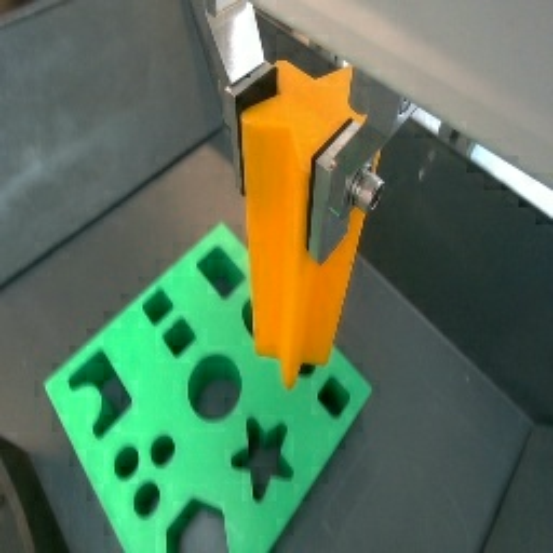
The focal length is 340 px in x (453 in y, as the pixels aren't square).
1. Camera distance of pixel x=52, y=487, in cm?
~33cm
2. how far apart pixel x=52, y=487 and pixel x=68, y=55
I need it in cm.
~40cm
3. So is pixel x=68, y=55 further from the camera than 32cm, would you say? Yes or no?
yes
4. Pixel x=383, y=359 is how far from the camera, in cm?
~40cm
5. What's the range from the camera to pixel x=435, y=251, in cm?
~38cm
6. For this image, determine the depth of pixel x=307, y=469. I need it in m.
~0.30m
